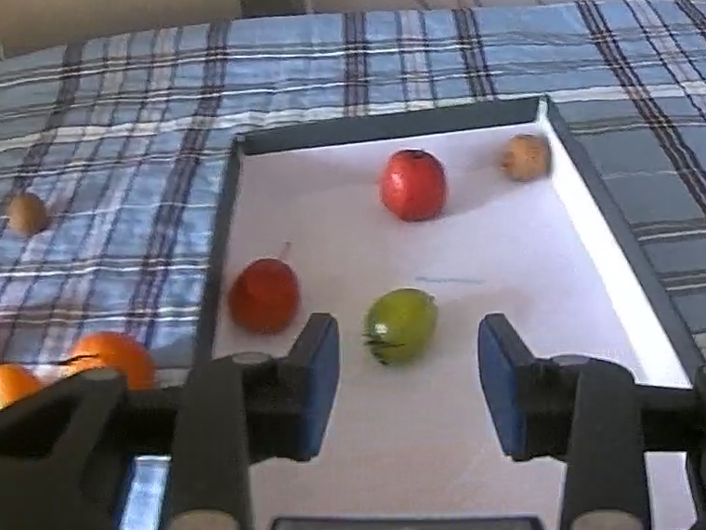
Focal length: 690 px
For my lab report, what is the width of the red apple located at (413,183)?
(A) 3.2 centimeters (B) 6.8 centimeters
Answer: (A) 3.2 centimeters
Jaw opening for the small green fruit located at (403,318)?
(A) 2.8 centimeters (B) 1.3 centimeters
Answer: (A) 2.8 centimeters
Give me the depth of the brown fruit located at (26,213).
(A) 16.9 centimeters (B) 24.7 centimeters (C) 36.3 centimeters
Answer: (C) 36.3 centimeters
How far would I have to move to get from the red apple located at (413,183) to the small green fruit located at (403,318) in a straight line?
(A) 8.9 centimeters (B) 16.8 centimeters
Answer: (A) 8.9 centimeters
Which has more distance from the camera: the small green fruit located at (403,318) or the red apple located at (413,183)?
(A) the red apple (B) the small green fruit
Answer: (A) the red apple
